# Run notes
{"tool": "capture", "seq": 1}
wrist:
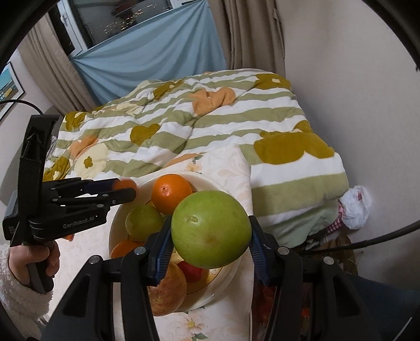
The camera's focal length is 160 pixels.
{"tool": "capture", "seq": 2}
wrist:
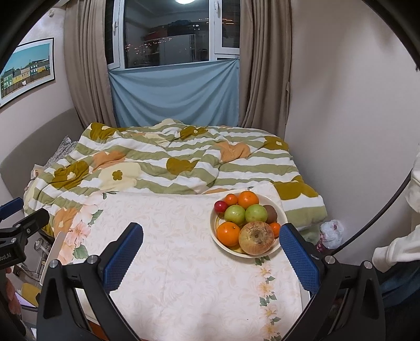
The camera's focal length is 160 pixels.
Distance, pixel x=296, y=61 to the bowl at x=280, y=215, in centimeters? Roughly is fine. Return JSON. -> {"result_cm": 127}
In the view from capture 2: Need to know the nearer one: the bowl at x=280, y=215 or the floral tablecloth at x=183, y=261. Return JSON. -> {"result": "floral tablecloth"}
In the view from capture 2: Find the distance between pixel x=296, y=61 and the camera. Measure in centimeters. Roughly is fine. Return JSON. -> {"result_cm": 89}
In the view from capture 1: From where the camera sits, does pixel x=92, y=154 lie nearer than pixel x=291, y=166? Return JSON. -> {"result": false}
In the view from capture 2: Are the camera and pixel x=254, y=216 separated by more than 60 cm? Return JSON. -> {"result": false}
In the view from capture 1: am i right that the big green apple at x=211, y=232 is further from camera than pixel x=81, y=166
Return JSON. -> {"result": false}
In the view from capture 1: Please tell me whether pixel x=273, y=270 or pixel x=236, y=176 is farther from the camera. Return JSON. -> {"result": "pixel x=236, y=176"}
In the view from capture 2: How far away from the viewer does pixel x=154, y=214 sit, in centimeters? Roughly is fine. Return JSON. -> {"result_cm": 43}
